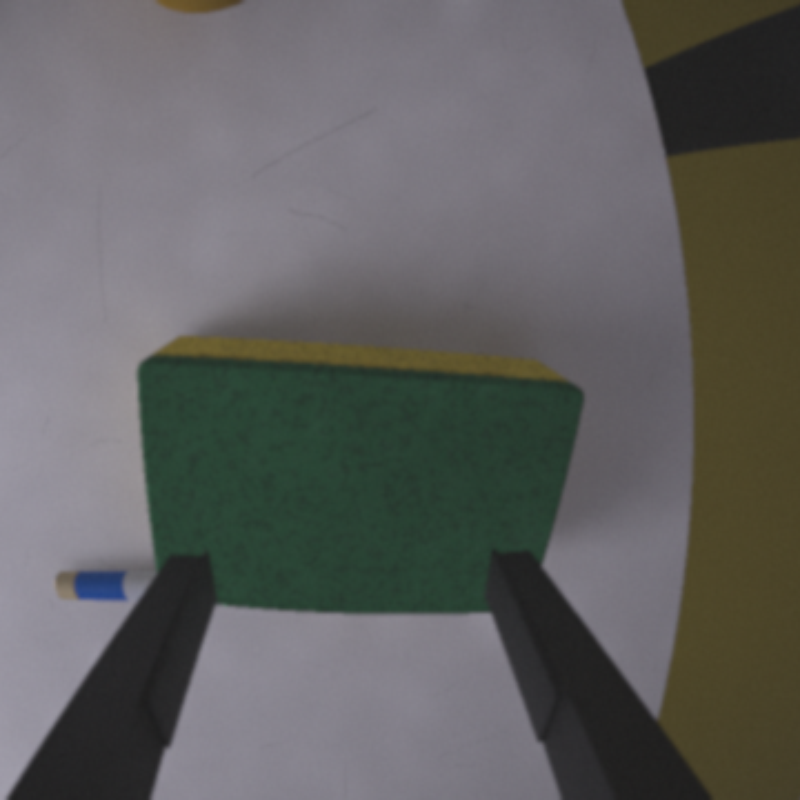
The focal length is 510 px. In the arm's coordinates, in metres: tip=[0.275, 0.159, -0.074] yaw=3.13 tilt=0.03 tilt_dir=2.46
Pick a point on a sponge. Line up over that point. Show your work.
Sponge: pixel (352, 470)
Going straight down, the gripper lands at: (347, 523)
Offset right in the image ~ 0.001 m
Offset up in the image ~ 0.015 m
Image right, in the arm's axes = (cos(yaw), sin(yaw)) = (cos(3.13), sin(3.13)) = (-1.000, 0.012)
Image up, in the arm's axes = (-sin(yaw), cos(yaw)) = (-0.012, -1.000)
Move = offset right * image right + offset up * image up = 0.001 * (-1.000, 0.012) + 0.015 * (-0.012, -1.000) = (-0.001, -0.015) m
Target = tip + move = (0.275, 0.159) + (-0.001, -0.015) = (0.274, 0.144) m
Distance to move = sqrt((-0.001)**2 + (-0.015)**2) = 0.015 m
Lined up before the move (within 0.02 m)? 0.015 < 0.02, so yes
